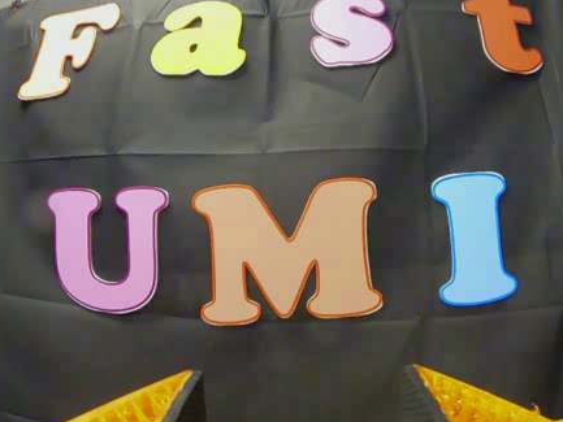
> Nearer to camera: pixel (226, 414), or pixel (186, 21)? Use a full sentence.
From the camera's viewpoint, the closer of pixel (226, 414) and pixel (186, 21) is pixel (226, 414).
> Report the point-to-point distance between pixel (537, 194) and pixel (187, 114). Use a full sentence.
The actual distance between pixel (537, 194) and pixel (187, 114) is close to 77.2cm.
> What's the range from the camera to pixel (406, 14)? Use a full sentence.
The distance between the lens and pixel (406, 14) is 89.3cm.
> Calculate the distance from pixel (226, 414) to pixel (135, 160). Use a full sentence.
Pixel (226, 414) and pixel (135, 160) are 63.5cm apart.
